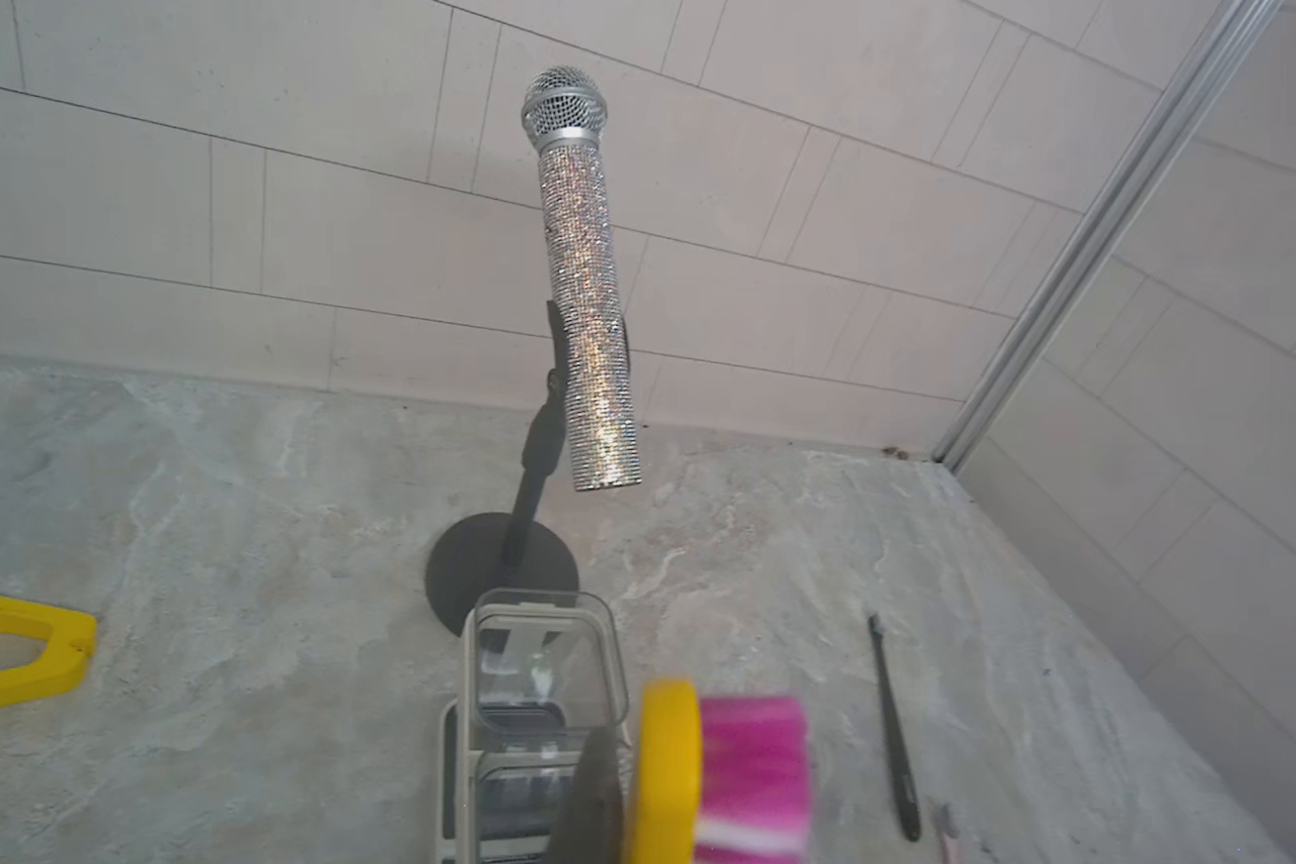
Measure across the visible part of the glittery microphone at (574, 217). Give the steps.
True span ≈ 21.9 cm
Opposite edges: (560, 66), (599, 487)
Span in pixels = √((599 - 560)² + (487 - 66)²) = 423 px
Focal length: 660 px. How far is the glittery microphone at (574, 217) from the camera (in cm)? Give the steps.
Distance = focal length · true span / span in pixels = 660 · 21.9 / 423 = 34.2 cm
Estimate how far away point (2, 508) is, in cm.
41.5
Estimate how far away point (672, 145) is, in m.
0.586
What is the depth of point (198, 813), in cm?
32.4
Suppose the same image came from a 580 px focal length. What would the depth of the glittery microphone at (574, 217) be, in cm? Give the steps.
Distance = focal length · true span / span in pixels = 580 · 21.9 / 423 = 30.0 cm
